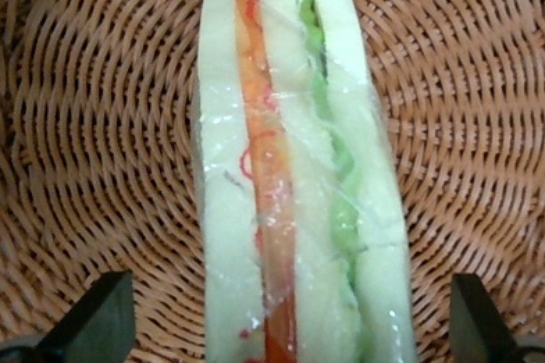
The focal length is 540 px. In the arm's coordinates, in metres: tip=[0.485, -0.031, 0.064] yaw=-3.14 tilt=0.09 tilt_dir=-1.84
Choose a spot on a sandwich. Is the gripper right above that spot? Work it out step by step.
Sandwich: pixel (305, 242)
Spot straight below the gripper: (296, 281)
Offset right in the image ≈ 0.004 m
Offset up in the image ≈ 0.023 m
Image right, in the arm's axes = (cos(yaw), sin(yaw)) = (cos(-3.14), sin(-3.14)) = (-1.000, -0.002)
Image up, in the arm's axes = (-sin(yaw), cos(yaw)) = (0.002, -1.000)
Move = offset right × image right + offset up × image up = 0.004 × (-1.000, -0.002) + 0.023 × (0.002, -1.000) = (-0.004, -0.023) m
Target = tip + move = (0.485, -0.031) + (-0.004, -0.023) = (0.481, -0.054) m
Distance to move = √((-0.004)² + (-0.023)²) = 0.023 m
Lined up (within 0.02 m)? 0.023 ≥ 0.02, so no
